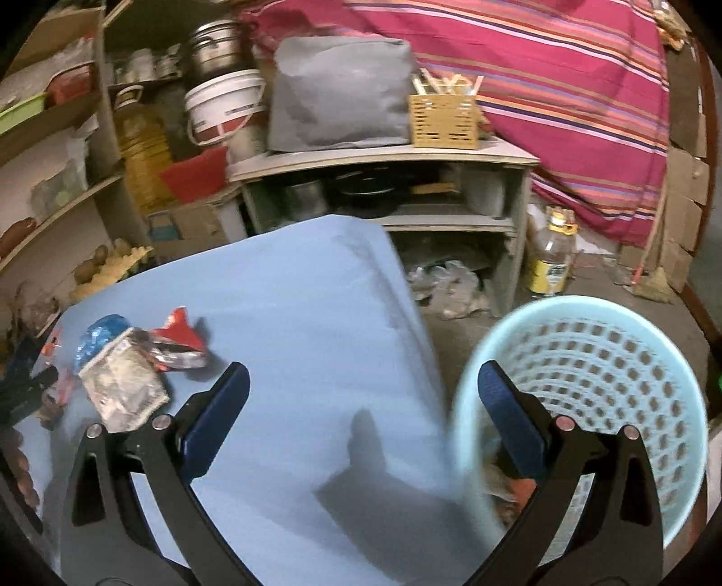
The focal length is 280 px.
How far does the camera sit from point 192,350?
0.21 metres

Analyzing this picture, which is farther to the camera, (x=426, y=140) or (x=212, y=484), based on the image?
(x=426, y=140)

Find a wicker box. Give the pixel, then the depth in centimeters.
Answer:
(445, 122), 53.4 centimeters

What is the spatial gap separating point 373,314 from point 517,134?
0.91 meters

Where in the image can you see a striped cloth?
[564,90]

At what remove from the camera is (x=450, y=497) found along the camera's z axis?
12.1 cm

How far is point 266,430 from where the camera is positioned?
0.18m

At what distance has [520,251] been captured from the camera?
65.2 centimetres

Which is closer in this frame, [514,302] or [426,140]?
[426,140]

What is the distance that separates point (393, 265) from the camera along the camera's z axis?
37.2cm

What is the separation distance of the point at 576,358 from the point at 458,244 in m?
0.76

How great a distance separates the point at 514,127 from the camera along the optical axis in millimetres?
735

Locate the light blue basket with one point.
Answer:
(632, 361)

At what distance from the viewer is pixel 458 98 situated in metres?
0.49

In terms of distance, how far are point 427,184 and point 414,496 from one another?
2.366 ft

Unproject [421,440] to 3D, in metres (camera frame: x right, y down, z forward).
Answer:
(0.039, 0.098, 0.156)

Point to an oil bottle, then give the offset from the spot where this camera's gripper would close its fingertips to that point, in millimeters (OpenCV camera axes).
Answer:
(551,257), offset (665, -139, 676)

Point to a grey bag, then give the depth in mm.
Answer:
(343, 99), 594 mm

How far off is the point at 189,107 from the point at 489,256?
1.19 metres

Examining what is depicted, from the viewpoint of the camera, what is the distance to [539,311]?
0.20 meters

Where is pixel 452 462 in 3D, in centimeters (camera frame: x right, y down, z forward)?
(5.4, 10.2, 13.2)
